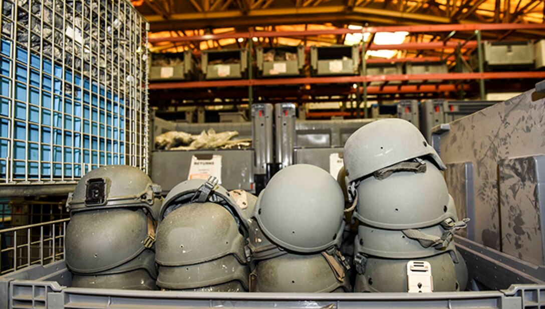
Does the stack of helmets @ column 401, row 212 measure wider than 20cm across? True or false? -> true
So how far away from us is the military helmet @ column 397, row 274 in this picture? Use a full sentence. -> The z-distance from the camera to the military helmet @ column 397, row 274 is 102.5cm.
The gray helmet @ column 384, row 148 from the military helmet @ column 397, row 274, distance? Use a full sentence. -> Between the gray helmet @ column 384, row 148 and the military helmet @ column 397, row 274, the distance is 34.6cm.
